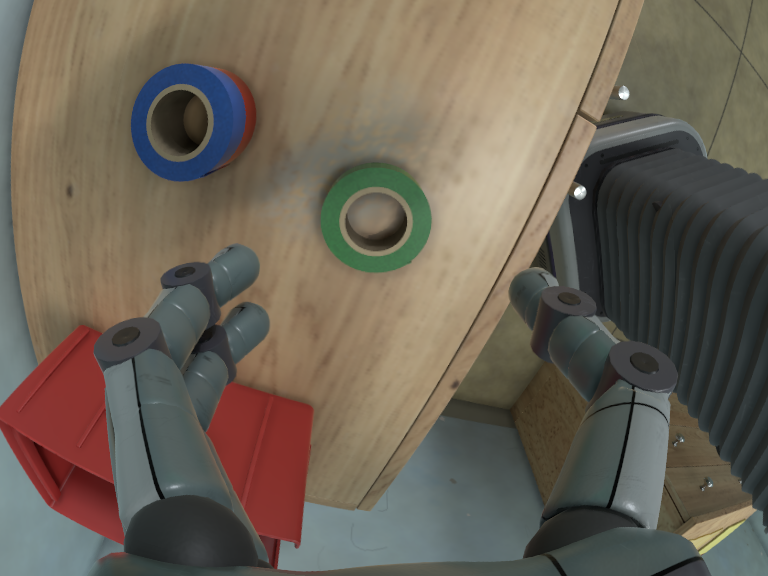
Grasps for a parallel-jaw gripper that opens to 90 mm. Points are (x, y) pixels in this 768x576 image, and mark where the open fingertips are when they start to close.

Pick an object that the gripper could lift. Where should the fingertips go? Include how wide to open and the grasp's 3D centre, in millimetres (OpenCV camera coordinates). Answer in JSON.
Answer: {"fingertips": [[307, 218], [446, 214]], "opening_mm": 83, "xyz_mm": [-4, -43, 216]}

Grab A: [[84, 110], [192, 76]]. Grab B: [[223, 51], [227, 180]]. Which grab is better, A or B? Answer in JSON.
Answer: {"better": "B", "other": "finger_hits_object"}

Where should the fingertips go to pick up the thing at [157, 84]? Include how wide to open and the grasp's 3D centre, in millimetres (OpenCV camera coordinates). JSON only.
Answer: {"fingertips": [[198, 49], [208, 187]], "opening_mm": 83, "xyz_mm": [-104, -97, 179]}

